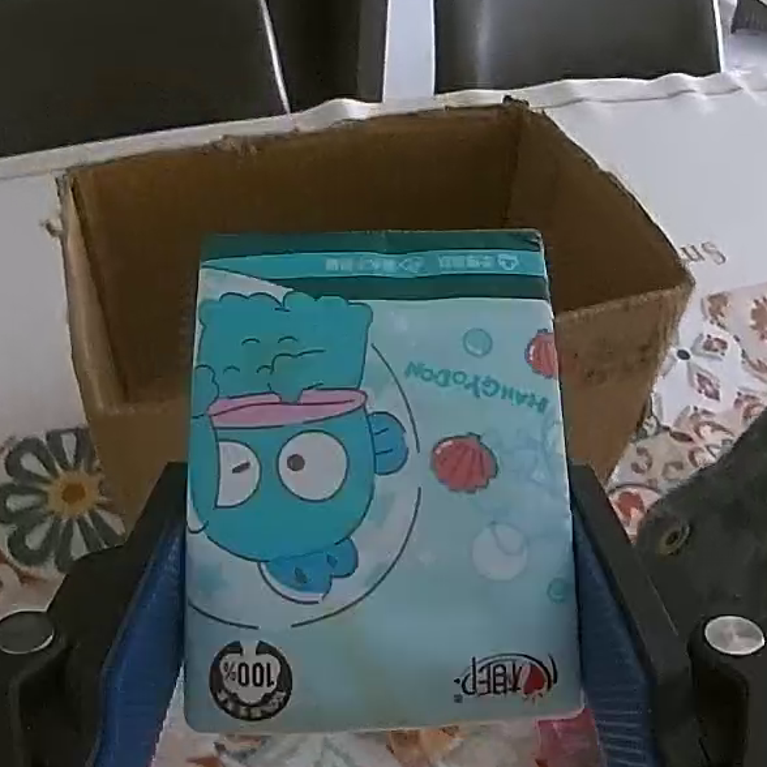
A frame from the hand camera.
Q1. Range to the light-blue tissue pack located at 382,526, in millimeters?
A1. The light-blue tissue pack located at 382,526 sits 97 mm from the camera.

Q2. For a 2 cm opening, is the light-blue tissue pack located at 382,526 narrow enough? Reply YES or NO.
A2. NO

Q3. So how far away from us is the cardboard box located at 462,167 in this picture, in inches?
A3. The distance between the lens and the cardboard box located at 462,167 is 15.8 in.

